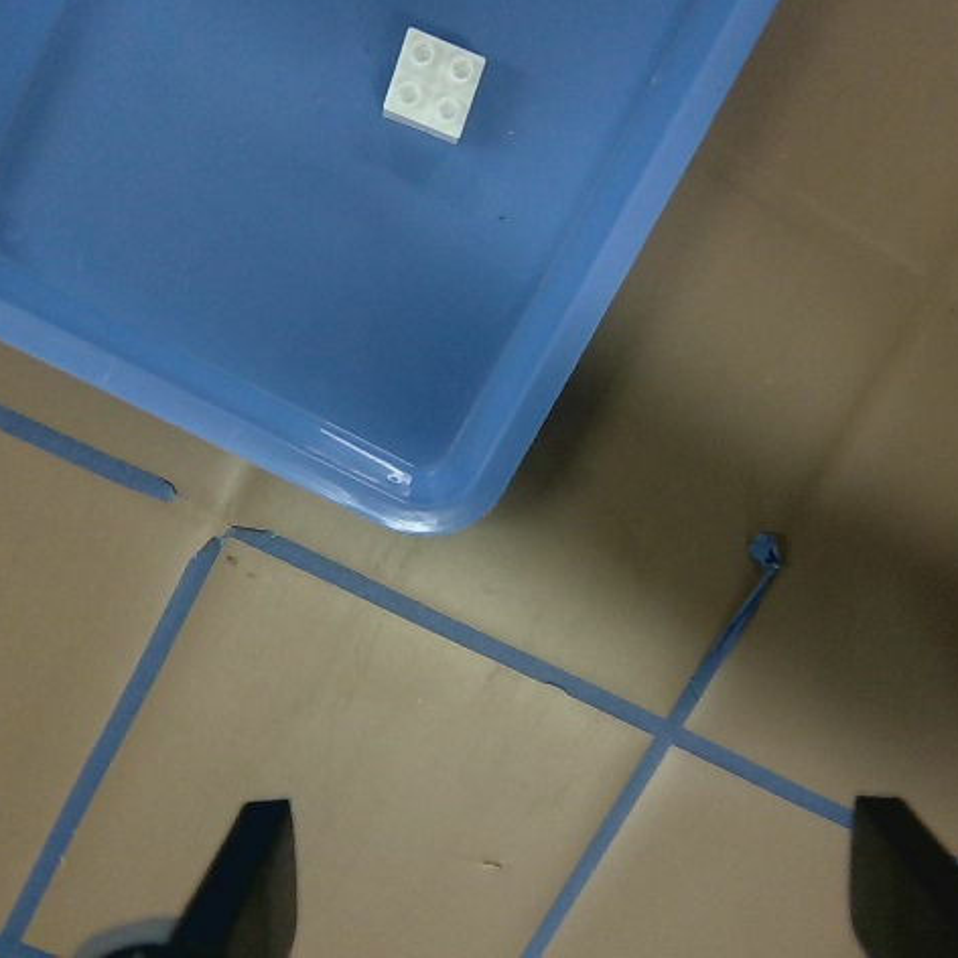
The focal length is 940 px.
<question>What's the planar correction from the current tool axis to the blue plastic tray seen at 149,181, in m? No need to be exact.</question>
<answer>Move the gripper 0.16 metres to the left and 0.15 metres up.</answer>
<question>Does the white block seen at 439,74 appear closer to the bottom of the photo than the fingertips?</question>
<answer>No.</answer>
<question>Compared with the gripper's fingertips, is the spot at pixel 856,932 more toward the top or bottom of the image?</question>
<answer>The spot at pixel 856,932 is nearer the bottom of the image than the gripper's fingertips.</answer>
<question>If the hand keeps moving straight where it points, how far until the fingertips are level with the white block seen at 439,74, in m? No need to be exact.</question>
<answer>The white block seen at 439,74: 0.24 metres.</answer>
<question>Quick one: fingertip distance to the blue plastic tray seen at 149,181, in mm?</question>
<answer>Around 328 millimetres, I'd say.</answer>
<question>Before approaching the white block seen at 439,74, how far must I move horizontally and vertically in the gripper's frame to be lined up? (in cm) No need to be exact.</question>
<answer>The alignment correction needed for the white block seen at 439,74 in the gripper's own frame is 4 centimetres to the left and 19 centimetres up.</answer>
